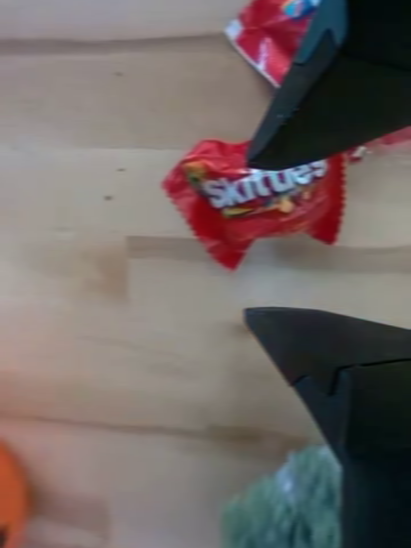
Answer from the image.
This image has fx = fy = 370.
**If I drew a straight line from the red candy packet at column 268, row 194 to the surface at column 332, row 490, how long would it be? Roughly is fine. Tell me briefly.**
Around 120 millimetres, point to point.

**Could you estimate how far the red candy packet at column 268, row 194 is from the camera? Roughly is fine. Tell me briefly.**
Around 154 millimetres.

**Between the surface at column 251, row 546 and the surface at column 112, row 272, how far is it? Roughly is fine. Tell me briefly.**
Approximately 138 millimetres.

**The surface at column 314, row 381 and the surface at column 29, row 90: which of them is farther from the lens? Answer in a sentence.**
The surface at column 29, row 90 is further away.

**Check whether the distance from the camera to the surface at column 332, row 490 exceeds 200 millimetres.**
no

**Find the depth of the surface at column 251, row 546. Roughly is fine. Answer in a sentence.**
I'd say 134 millimetres.

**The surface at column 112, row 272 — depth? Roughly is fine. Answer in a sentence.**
I'd estimate 204 millimetres.

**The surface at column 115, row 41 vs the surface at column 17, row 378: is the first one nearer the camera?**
yes

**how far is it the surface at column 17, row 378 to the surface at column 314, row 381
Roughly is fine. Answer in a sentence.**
That's roughly 219 millimetres.

